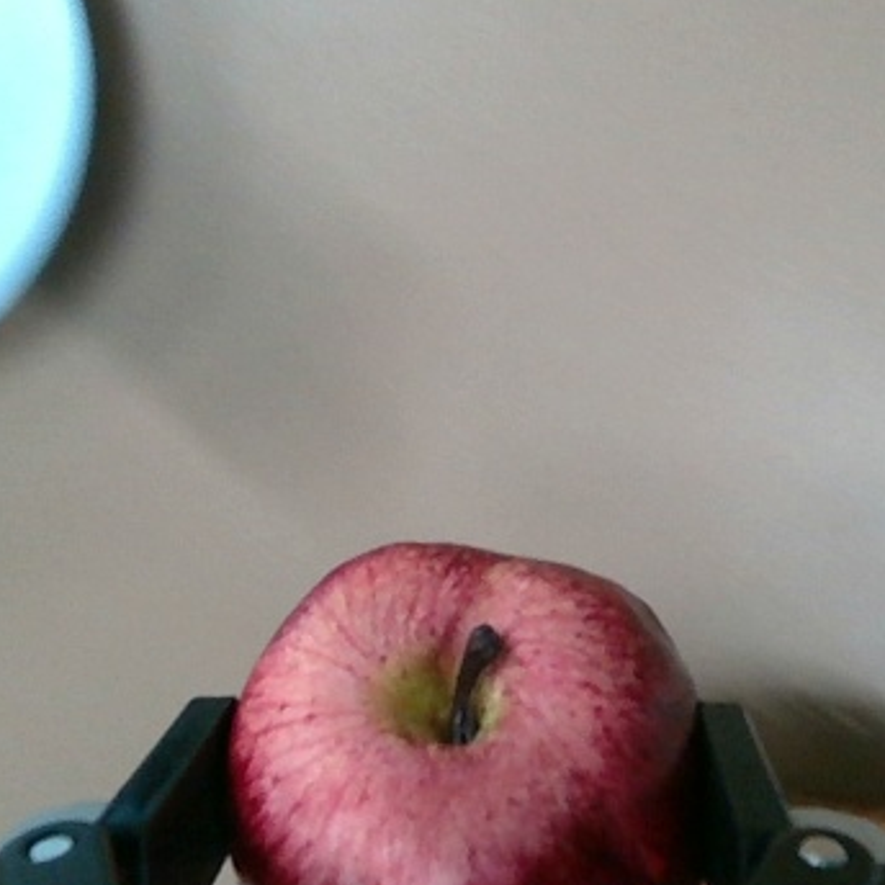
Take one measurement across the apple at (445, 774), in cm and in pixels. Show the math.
Real size ≈ 6.2 cm
Edge pixels: (230, 774), (693, 774)
Apparent size = 693 − 230 = 463 px
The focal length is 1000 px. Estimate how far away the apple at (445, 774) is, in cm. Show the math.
Distance = focal length × real size ÷ apparent size = 1000 × 6.2 ÷ 463 = 13.4 cm
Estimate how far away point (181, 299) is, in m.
0.34
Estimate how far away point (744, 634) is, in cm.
35.5
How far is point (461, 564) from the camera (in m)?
0.15
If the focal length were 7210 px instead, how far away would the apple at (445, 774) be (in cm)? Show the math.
Distance = focal length × real size ÷ apparent size = 7210 × 6.2 ÷ 463 = 96.5 cm
